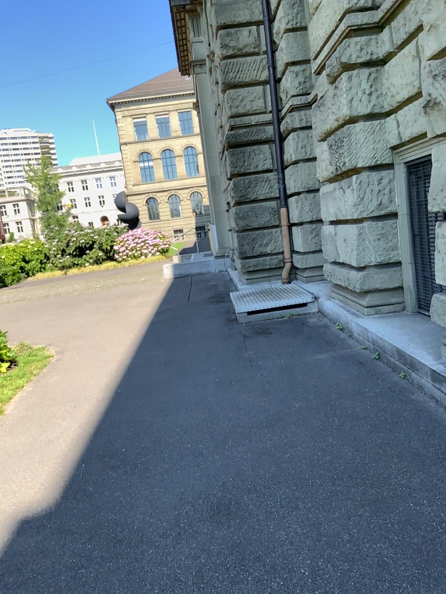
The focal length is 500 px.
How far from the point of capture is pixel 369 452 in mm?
2963

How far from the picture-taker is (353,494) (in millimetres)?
2566

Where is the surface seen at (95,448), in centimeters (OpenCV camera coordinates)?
(-91, 113, 356)

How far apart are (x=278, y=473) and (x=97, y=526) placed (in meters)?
1.03

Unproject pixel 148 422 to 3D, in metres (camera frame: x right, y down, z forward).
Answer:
(-0.57, 1.03, 3.88)

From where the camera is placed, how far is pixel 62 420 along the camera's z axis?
419 centimetres

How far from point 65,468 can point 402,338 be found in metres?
2.96

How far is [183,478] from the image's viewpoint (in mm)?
2965

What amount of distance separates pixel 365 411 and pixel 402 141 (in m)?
2.60

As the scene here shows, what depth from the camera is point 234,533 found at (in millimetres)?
2383

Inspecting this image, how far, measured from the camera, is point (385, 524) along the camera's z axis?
2.29 metres

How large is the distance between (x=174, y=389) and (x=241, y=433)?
1.21 m

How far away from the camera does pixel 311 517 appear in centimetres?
242

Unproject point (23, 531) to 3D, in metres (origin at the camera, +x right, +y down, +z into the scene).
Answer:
(-1.06, 1.28, 2.64)

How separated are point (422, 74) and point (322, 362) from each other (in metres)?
2.60

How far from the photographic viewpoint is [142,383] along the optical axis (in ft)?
15.9

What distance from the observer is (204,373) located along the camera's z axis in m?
4.88

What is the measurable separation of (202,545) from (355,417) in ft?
5.10
